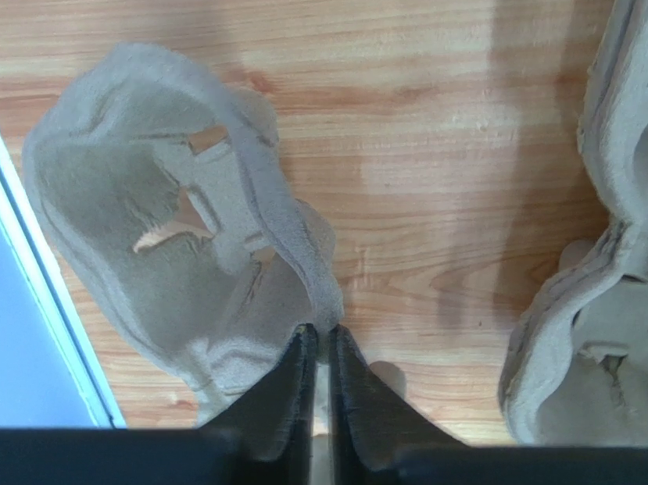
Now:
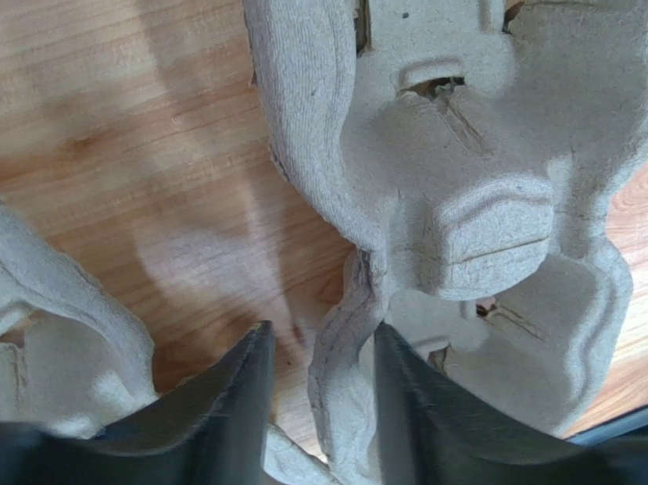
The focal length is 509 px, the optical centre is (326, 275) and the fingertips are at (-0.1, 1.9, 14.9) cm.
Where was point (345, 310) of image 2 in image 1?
[582, 271]
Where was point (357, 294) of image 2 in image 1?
[597, 260]
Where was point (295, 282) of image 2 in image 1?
[516, 253]
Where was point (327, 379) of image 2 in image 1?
[544, 323]
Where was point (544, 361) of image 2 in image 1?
out of view
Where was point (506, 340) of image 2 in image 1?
out of view
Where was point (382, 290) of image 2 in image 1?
[621, 263]
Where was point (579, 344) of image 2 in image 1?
out of view
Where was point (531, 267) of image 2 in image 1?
out of view
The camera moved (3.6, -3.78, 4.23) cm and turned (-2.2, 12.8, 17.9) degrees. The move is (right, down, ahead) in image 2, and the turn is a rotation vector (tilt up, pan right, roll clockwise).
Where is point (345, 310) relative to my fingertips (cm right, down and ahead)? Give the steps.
Same point in image 1: (582, 271)
Lens distortion: small
Corrected for the turn = (582, 271) rotated by (2.2, -12.8, -17.9) degrees = (439, 197)
Parallax in y = 197 - 310 = -113 px
Pixels from centre = 197 - 275 = -78 px
Depth = (focal length * move down - pixels from centre * move ahead) / parallax = (509 * (-3.78) - (-78) * 4.23) / (-113) = (-1924.02 - (-329.94)) / (-113) = -1594.08 / (-113) = 14.1 cm
Right of the camera = (x - centre x) * depth / focal length = (345 - 326) * 14.1 / 509 = 0.5 cm
Down from the camera = (y - centre y) * depth / focal length = (310 - 275) * 14.1 / 509 = 1.0 cm
From the fingertips = (right, down, depth) - fingertips = (0.5, 1.0, 14.1) - (-0.1, 1.9, 14.9) = (0.6, -0.9, -0.8) cm
Between the fingers? maybe
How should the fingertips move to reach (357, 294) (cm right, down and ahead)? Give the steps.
Same point in image 1: (597, 260)
Lens distortion: small
Corrected for the turn = (597, 260) rotated by (2.2, -12.8, -17.9) degrees = (448, 183)
Parallax in y = 183 - 294 = -111 px
Pixels from centre = 183 - 275 = -92 px
Depth = (focal length * move down - pixels from centre * move ahead) / parallax = (509 * (-3.78) - (-92) * 4.23) / (-111) = (-1924.02 - (-389.16)) / (-111) = -1534.86 / (-111) = 13.8 cm
Right of the camera = (x - centre x) * depth / focal length = (357 - 326) * 13.8 / 509 = 0.8 cm
Down from the camera = (y - centre y) * depth / focal length = (294 - 275) * 13.8 / 509 = 0.5 cm
From the fingertips = (right, down, depth) - fingertips = (0.8, 0.5, 13.8) - (-0.1, 1.9, 14.9) = (0.9, -1.4, -1.1) cm
Between the fingers? maybe
